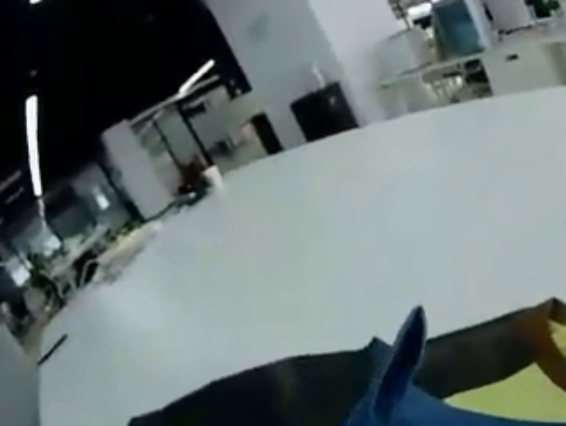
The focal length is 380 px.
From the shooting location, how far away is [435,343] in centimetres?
25.0

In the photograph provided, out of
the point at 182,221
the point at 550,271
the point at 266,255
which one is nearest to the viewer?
the point at 550,271

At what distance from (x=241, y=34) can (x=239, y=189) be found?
242.9 cm

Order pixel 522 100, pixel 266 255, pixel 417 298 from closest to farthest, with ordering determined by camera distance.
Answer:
pixel 417 298
pixel 266 255
pixel 522 100

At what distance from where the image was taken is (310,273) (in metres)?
0.470

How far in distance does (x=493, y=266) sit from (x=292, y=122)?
3.094m

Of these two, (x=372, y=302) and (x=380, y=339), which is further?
(x=372, y=302)

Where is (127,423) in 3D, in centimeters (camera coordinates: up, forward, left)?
(-24.2, 38.4, 20.5)

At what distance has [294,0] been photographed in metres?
2.567

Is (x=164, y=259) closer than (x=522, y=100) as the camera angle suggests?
No

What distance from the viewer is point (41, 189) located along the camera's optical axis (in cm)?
547.7

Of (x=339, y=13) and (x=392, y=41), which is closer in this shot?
(x=392, y=41)

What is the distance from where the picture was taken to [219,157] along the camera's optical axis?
23.407 feet

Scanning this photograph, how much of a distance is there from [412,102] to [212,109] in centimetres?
497.4

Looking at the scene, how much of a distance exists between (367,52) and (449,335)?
9.524ft

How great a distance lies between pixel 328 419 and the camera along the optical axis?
240mm

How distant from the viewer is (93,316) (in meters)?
0.926

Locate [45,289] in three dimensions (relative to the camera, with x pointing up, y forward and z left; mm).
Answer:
(-1002, 5090, 3871)

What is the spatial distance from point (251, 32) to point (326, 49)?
80.4 centimetres

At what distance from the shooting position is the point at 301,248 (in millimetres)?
556

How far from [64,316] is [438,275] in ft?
4.393

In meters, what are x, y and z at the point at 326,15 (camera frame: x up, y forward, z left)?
(1.510, 2.575, -0.254)

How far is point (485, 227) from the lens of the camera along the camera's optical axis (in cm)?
35.6
